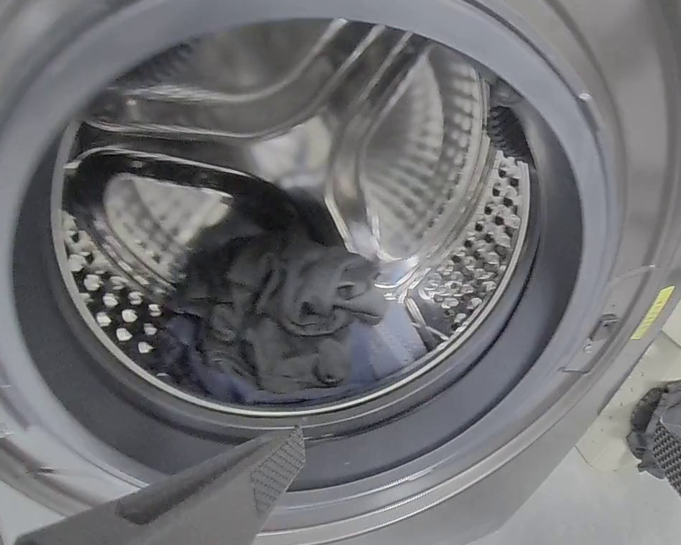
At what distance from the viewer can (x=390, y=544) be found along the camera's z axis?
0.37 m

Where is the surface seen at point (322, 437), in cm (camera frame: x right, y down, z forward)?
(-2.1, 13.9, 31.4)

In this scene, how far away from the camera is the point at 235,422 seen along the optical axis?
300mm

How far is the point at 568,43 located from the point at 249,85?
12.70 inches

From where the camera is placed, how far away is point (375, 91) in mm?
380

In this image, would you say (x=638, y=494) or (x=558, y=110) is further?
(x=638, y=494)

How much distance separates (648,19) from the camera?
0.334ft

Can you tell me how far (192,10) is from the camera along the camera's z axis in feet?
0.30

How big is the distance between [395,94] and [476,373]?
303 mm

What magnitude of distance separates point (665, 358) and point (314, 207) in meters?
0.58

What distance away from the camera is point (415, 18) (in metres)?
0.10

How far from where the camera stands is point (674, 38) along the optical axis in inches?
4.13

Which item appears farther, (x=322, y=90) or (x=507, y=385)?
(x=322, y=90)

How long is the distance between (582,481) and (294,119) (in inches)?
31.38

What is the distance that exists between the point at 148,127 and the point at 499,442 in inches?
17.92

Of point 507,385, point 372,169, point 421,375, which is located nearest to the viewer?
point 507,385

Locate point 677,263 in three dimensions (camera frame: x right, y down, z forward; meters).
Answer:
(0.247, -0.002, 0.203)

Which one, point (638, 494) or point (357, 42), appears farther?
point (638, 494)

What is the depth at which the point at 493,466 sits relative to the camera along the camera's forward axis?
0.31 meters

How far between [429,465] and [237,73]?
394 millimetres

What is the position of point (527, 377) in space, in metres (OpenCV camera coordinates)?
(0.128, 0.078, 0.240)

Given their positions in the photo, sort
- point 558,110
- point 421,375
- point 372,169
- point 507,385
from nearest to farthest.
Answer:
point 558,110
point 507,385
point 421,375
point 372,169

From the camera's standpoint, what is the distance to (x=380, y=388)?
0.34m
